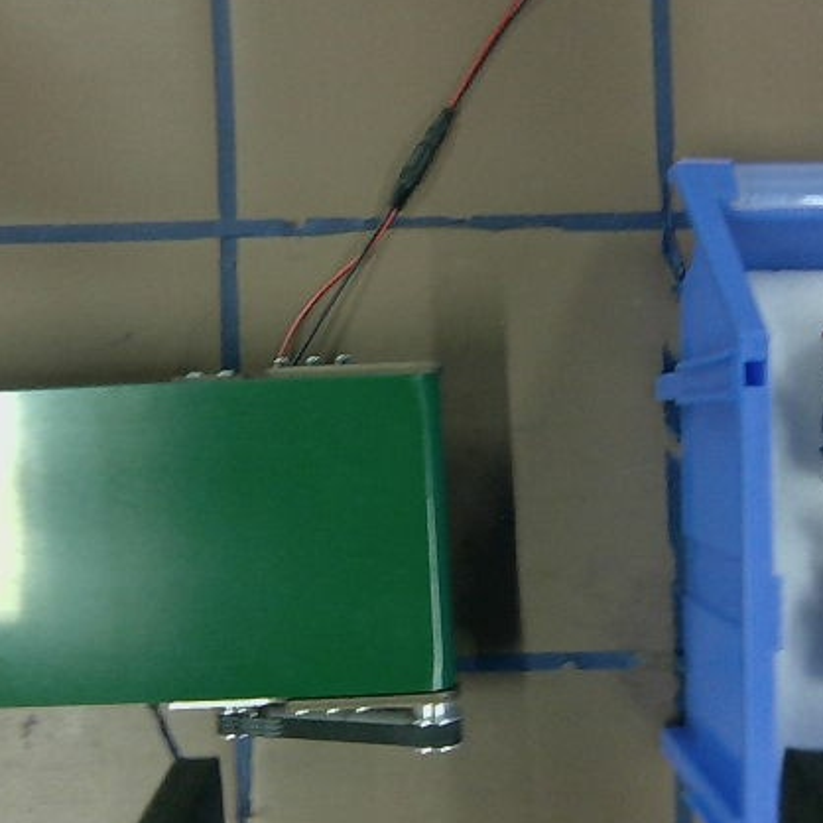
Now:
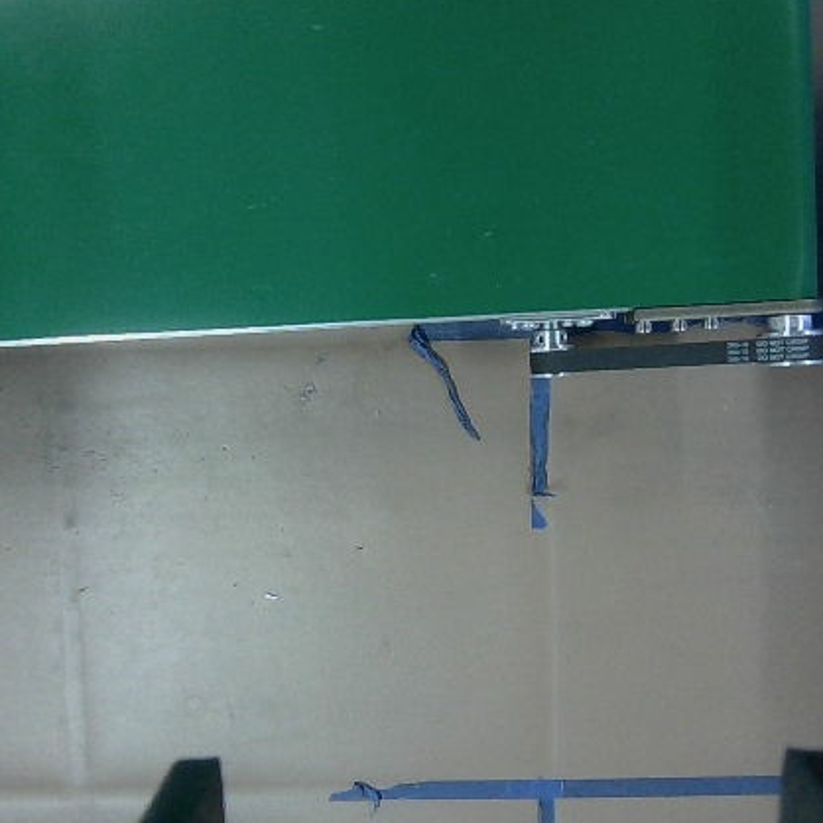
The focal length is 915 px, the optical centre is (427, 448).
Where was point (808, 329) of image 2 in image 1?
[443, 718]
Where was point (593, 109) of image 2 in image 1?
[249, 522]
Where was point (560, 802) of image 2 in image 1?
out of view
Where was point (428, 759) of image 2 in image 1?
out of view
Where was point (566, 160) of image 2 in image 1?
[224, 566]
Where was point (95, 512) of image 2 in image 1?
out of view
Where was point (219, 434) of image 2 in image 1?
out of view
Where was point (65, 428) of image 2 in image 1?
out of view
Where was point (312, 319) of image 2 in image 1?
out of view
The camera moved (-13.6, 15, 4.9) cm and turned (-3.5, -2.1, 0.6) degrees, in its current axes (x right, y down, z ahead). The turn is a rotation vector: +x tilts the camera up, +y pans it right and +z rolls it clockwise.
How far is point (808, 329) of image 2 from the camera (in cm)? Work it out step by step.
Match in image 1: (443, 718)
Lens distortion: small
With the camera's turn undone = (443, 718) rotated by (3.5, 2.1, -0.6) degrees = (479, 658)
Shift in x = 479 - 808 = -329 px
Pixels from centre = 479 - 427 = 52 px
Depth = (focal length · move right - pixels from centre · move ahead) / shift = (915 · (-13.6) - 52 · 4.9) / (-329) = (-12444 - 254.8) / (-329) = -12698.8 / (-329) = 38.6 cm
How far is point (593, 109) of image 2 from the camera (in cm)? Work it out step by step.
Match in image 1: (249, 522)
Lens distortion: small
With the camera's turn undone = (249, 522) rotated by (3.5, 2.1, -0.6) degrees = (285, 467)
Shift in y = 467 - 109 = 358 px
Pixels from centre = 467 - 448 = 19 px
Depth = (focal length · move down - pixels from centre · move ahead) / shift = (915 · 15 - 19 · 4.9) / 358 = (13725 - 93.1) / 358 = 13631.9 / 358 = 38.1 cm
